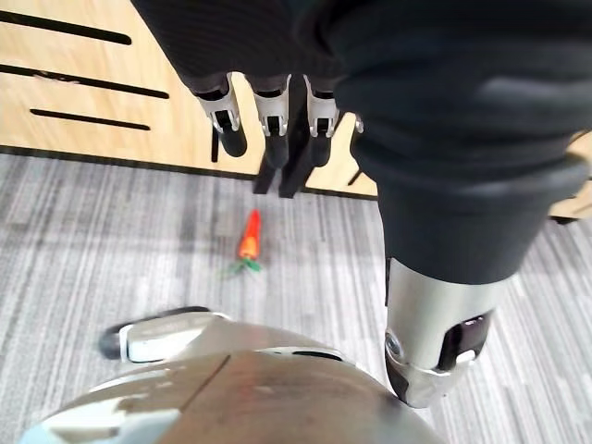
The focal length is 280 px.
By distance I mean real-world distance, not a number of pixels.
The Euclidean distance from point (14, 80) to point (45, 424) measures 0.58 m.
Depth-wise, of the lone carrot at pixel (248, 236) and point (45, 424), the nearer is point (45, 424).
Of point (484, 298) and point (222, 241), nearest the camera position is point (484, 298).
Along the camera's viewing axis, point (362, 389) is 0.13 m out.
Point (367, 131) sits 0.07 m from the camera.
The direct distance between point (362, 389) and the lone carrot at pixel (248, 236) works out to 0.60 m.
